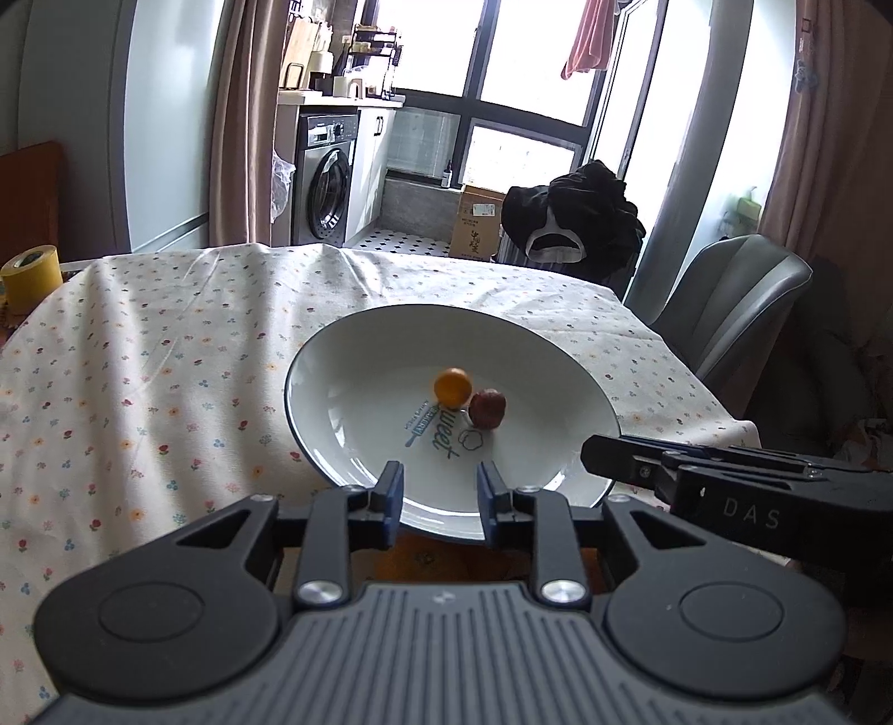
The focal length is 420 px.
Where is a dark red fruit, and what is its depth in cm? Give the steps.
Location: (487, 409)
Edges: (486, 388), (486, 430)
Size in pixels = 430 − 388 = 42 px
Real size ≈ 2.8 cm
Distance = focal length × real size / size in pixels = 420 × 2.8 / 42 = 28.0 cm
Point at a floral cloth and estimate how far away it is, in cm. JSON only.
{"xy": [140, 363], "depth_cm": 25.3}
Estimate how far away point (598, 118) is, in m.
2.099
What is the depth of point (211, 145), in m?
0.878
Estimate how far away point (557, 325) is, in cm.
42.1
